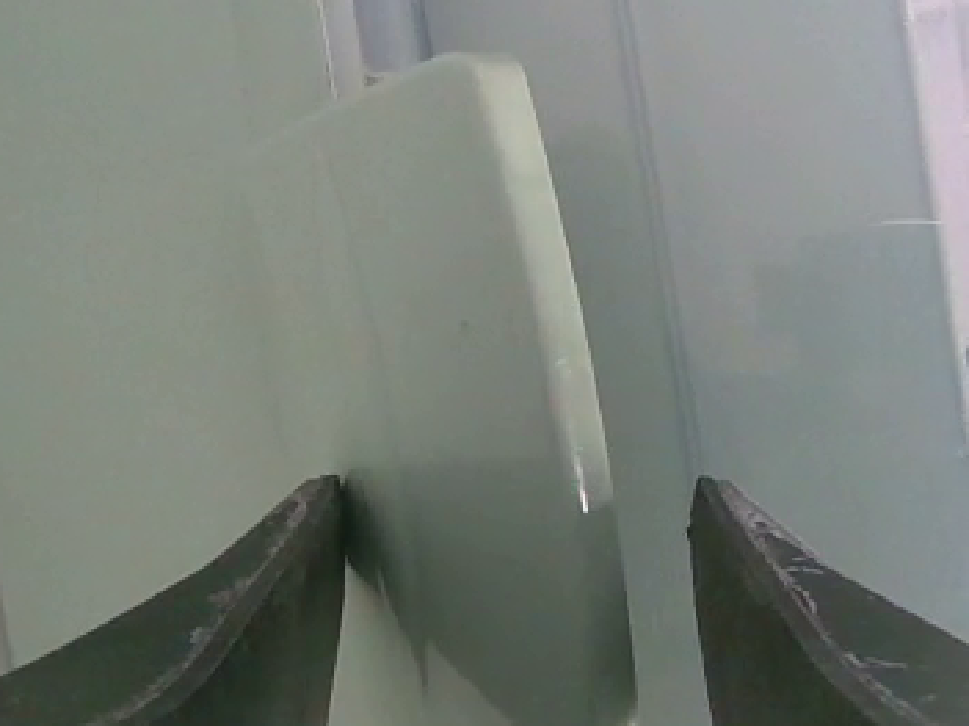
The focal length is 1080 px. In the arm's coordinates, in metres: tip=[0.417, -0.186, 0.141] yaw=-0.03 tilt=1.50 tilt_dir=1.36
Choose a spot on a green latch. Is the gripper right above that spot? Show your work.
Green latch: pixel (459, 343)
Going straight down, the gripper lands at: (421, 522)
Offset right in the picture ≈ -0.019 m (as if seen from straight overhead; perspective puts the point's pixel right of the landing spot)
Offset up in the picture ≈ 0.016 m
Picture right, in the arm's axes = (cos(yaw), sin(yaw)) = (cos(-0.03), sin(-0.03)) = (1.000, -0.030)
Picture up, in the arm's axes = (-sin(yaw), cos(yaw)) = (0.030, 1.000)
Move = offset right × picture right + offset up × picture up = -0.019 × (1.000, -0.030) + 0.016 × (0.030, 1.000) = (-0.019, 0.017) m
Target = tip + move = (0.417, -0.186) + (-0.019, 0.017) = (0.398, -0.169) m
Distance to move = √((-0.019)² + 0.017²) = 0.025 m
Lined up (within 0.02 m)? 0.025 ≥ 0.02, so no
